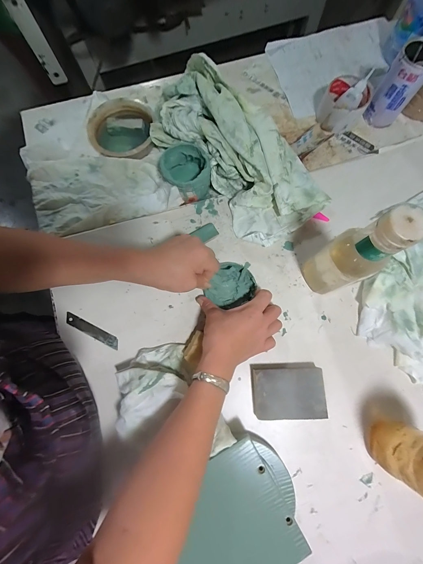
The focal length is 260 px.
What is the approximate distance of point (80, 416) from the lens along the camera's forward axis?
0.328 metres

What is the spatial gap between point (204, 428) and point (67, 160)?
51.3 cm

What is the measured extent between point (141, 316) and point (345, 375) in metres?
0.335

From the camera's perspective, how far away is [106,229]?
448 millimetres

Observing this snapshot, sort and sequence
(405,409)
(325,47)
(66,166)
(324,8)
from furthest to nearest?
1. (324,8)
2. (325,47)
3. (66,166)
4. (405,409)

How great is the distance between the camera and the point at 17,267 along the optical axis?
28.2 centimetres

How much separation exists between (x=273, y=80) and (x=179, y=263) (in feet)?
1.560

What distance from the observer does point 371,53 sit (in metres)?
0.550

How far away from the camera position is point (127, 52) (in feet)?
3.190

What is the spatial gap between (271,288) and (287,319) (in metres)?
0.057

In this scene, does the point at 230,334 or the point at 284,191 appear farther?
the point at 284,191

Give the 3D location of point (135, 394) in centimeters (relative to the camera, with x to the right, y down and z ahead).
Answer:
(-10.1, 15.0, 34.2)

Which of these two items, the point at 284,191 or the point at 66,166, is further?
the point at 66,166

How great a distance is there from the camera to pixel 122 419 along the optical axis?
33.3cm

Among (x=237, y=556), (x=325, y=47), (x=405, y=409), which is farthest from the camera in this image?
(x=325, y=47)

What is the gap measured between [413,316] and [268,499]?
332 millimetres

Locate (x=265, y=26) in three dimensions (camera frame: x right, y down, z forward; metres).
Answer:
(0.259, -1.217, 1.222)

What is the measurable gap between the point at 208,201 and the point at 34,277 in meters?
0.289

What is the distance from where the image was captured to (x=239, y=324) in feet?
1.132

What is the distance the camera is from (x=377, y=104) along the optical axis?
484 mm

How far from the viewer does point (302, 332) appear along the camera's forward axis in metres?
0.413

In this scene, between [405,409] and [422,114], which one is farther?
[422,114]

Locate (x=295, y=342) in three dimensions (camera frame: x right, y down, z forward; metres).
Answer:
(0.134, 0.097, 0.410)
